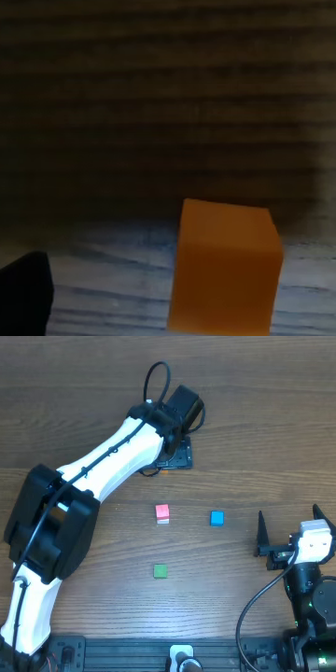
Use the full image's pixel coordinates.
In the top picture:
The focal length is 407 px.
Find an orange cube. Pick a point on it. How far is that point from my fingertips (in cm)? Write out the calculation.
Where the fingertips would meet: pixel (209, 279), depth ≈ 9.7 cm
Orange cube: pixel (223, 267), depth ≈ 9.7 cm
Forward = object depth - fingertip depth = 9.7 - 9.7 = 0.0 cm
Right of the fingertips ≈ 0.3 cm
Down from the fingertips ≈ -0.3 cm
Total distance = sqrt(forward^2 + right^2 + down^2) = sqrt(0.0^2 + 0.3^2 + (-0.3)^2) = 0.4 cm
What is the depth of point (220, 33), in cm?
11.3
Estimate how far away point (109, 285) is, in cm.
12.9
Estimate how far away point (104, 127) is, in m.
0.12
